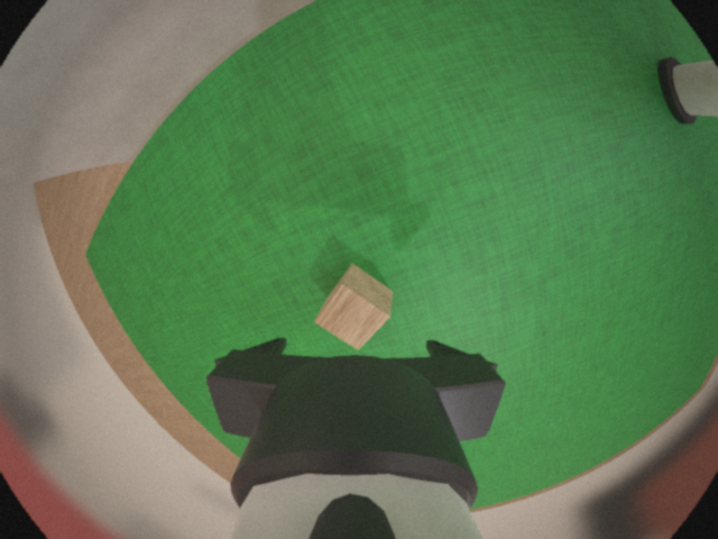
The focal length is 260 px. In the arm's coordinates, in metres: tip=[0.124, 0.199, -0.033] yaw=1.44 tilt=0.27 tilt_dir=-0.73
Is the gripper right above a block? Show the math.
Block: pixel (356, 308)
Spot straight below the gripper: (364, 314)
Offset right in the picture ≈ -0.007 m
Offset up in the picture ≈ 0.005 m
Picture right, in the arm's axes = (cos(yaw), sin(yaw)) = (cos(1.44), sin(1.44)) = (0.130, 0.991)
Picture up, in the arm's axes = (-sin(yaw), cos(yaw)) = (-0.991, 0.130)
Move = offset right × picture right + offset up × picture up = -0.007 × (0.130, 0.991) + 0.005 × (-0.991, 0.130) = (-0.006, -0.006) m
Target = tip + move = (0.124, 0.199) + (-0.006, -0.006) = (0.118, 0.193) m
Length of the move = √((-0.006)² + (-0.006)²) = 0.008 m
Lined up (within 0.02 m)? 0.008 < 0.02, so yes
